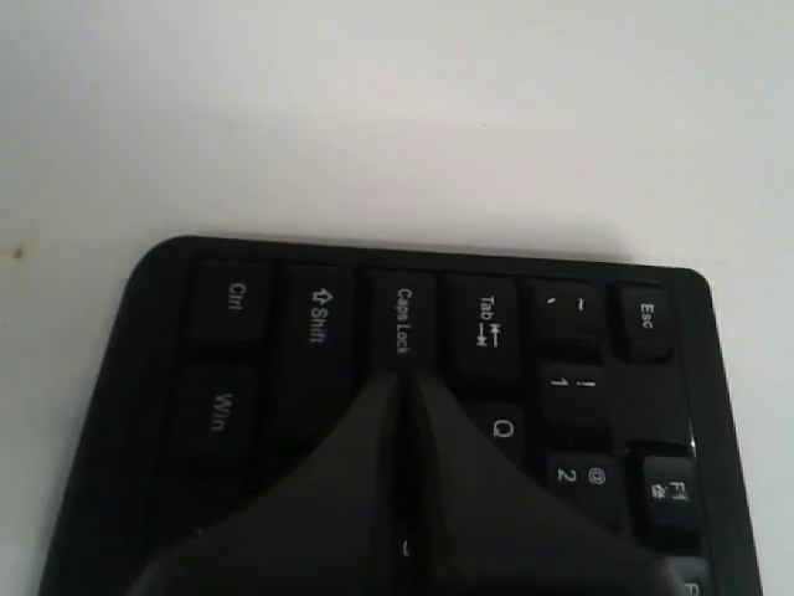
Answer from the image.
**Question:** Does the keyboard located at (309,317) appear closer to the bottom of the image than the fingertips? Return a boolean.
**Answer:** False.

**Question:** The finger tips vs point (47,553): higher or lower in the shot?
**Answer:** Higher.

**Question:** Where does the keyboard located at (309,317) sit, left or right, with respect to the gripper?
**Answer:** Left.

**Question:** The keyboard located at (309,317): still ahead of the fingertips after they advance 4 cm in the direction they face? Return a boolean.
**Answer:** False

